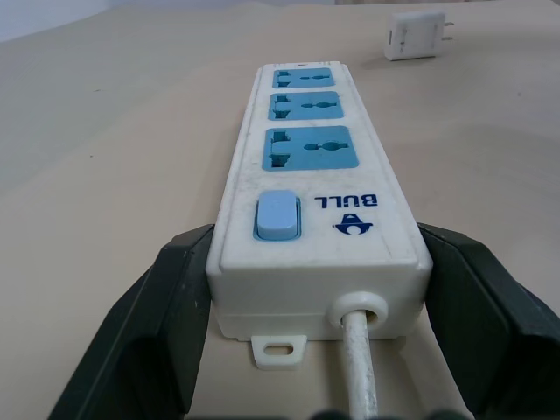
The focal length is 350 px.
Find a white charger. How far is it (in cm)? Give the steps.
Position in the image: (417, 37)
Endpoints: (387, 37), (443, 34)
Span in the image = √((443 − 387)² + (37 − 34)²) = 56 px
Real span ≈ 4.7 cm
Depth = focal length × real span / span in the image = 350 × 4.7 / 56 = 29.4 cm
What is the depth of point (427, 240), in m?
0.088
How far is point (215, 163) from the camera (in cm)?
19.0
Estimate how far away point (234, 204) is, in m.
0.102
